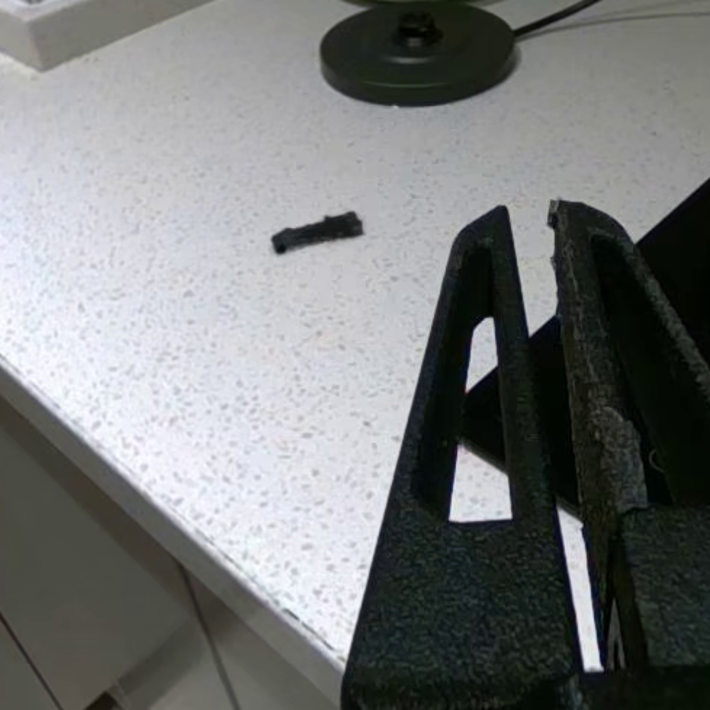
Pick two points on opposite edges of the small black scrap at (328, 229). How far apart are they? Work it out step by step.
Physical size ≈ 5.1 cm
Edges: (270, 243), (361, 222)
Size in pixels = √((361 - 270)² + (243 - 222)²) = 93 px
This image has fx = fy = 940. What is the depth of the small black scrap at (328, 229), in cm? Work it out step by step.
Distance = focal length · physical size / size in pixels = 940 · 5.1 / 93 = 51.5 cm
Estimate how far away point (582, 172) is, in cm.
56.2
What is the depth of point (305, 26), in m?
0.73
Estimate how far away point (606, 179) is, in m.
0.56
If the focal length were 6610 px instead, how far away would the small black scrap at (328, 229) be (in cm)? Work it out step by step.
Distance = focal length · physical size / size in pixels = 6610 · 5.1 / 93 = 362.5 cm
